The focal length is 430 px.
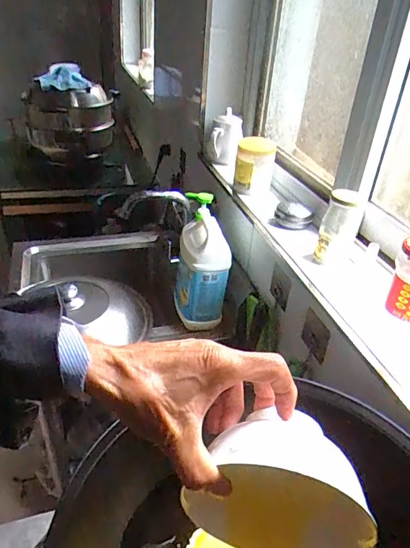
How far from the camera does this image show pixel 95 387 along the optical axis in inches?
11.56

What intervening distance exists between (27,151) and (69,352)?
5.920 ft

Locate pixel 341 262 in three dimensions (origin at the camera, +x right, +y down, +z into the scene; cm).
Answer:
(23.1, -2.0, 72.9)

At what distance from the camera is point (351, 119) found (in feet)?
2.475

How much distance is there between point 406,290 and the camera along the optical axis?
0.534m

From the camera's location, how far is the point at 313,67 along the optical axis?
962mm

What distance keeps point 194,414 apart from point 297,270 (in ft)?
1.683

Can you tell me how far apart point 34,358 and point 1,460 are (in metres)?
1.472

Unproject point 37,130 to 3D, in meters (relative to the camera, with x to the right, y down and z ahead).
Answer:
(-0.673, -0.573, 1.726)

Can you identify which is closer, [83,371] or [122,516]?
[83,371]

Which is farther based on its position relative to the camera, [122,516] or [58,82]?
[58,82]

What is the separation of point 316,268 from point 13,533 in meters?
0.599

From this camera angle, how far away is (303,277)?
0.772 metres

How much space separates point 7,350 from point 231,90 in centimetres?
104.9

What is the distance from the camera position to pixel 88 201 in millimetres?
1895

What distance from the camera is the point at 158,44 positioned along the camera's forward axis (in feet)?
6.023

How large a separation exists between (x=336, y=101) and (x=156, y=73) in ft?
4.792

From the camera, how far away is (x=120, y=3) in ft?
8.152

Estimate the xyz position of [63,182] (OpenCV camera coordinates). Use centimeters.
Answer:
(-62.4, -40.3, 190.3)

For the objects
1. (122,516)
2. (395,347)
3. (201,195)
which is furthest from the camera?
(201,195)

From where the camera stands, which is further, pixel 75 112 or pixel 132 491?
pixel 75 112

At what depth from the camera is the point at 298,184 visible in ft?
3.266

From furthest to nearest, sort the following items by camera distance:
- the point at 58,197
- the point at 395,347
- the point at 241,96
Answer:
the point at 58,197, the point at 241,96, the point at 395,347
